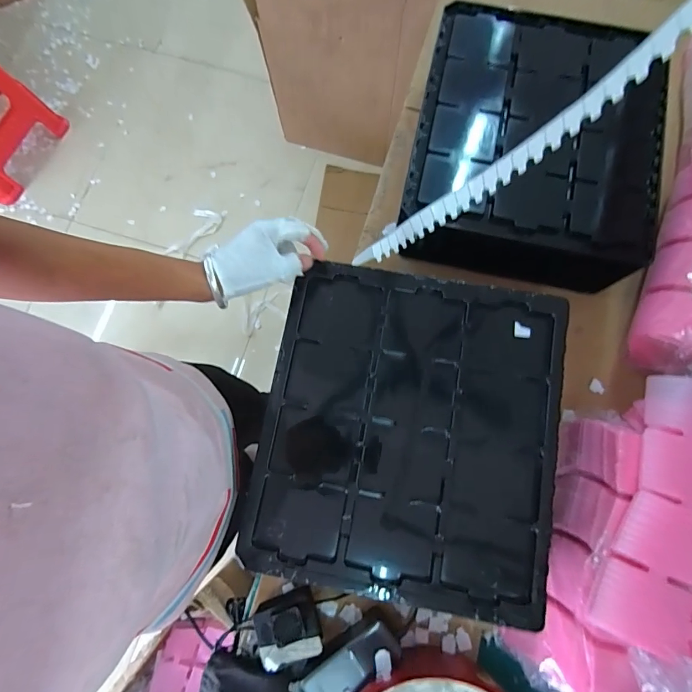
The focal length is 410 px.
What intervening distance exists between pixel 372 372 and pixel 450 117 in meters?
0.39

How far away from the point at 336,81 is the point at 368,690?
1439mm

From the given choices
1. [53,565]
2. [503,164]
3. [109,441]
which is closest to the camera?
[53,565]

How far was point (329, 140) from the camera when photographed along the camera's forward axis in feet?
4.88

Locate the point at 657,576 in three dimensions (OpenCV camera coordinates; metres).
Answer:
(0.341, 0.252, 0.454)

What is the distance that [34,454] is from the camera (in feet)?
0.68

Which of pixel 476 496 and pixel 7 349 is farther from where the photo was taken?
pixel 476 496

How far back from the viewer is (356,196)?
147.8cm

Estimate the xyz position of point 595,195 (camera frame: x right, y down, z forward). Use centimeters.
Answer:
(34.4, -20.7, 56.9)

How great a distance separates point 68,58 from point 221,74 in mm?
593

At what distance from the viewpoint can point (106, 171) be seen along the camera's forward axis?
152.9cm

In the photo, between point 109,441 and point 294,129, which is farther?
point 294,129

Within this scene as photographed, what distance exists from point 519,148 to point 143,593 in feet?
1.63

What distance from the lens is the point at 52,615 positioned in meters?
0.20

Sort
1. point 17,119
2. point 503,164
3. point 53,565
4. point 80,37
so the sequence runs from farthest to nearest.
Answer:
point 80,37 > point 17,119 > point 503,164 > point 53,565

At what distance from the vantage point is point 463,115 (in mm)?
594

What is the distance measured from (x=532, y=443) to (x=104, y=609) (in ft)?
1.39

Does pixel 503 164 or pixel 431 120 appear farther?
pixel 431 120

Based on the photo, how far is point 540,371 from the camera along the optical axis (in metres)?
0.49

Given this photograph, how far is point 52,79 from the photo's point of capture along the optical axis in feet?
5.26

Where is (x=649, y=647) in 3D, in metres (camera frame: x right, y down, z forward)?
(0.323, 0.322, 0.441)

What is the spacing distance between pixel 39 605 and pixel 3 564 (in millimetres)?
27

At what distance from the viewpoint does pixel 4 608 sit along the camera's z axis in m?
0.19
